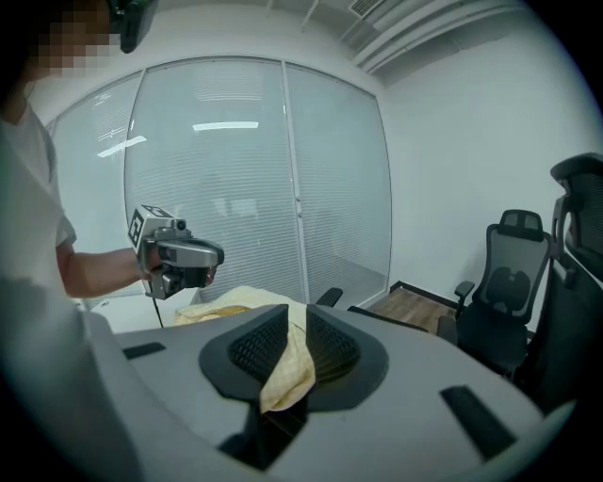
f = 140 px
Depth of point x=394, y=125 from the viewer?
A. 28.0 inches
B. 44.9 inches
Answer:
B. 44.9 inches
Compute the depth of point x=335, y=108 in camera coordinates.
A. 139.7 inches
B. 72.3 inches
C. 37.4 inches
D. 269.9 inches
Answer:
C. 37.4 inches
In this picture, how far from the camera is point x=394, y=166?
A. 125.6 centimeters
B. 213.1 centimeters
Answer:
A. 125.6 centimeters
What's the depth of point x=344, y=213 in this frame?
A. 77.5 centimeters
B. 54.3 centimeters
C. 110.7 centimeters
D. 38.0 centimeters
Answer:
C. 110.7 centimeters
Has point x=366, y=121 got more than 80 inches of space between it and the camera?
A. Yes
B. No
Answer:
B. No
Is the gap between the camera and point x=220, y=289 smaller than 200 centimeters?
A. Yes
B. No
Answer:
A. Yes
